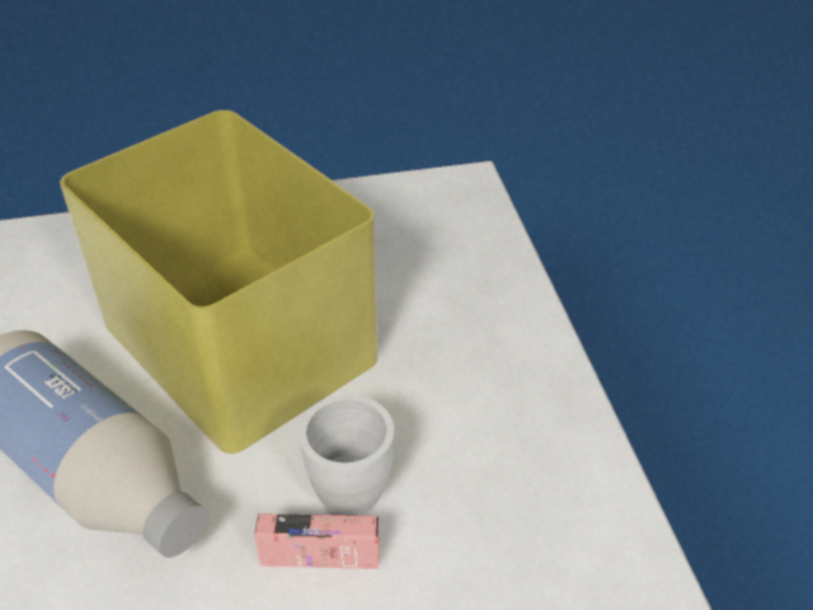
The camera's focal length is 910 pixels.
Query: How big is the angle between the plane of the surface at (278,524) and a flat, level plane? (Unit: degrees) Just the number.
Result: 0
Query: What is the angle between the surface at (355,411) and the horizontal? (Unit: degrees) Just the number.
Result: 89
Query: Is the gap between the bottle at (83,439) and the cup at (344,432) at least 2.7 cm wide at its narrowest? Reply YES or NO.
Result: YES
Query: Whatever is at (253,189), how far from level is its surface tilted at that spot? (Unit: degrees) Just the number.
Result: 90
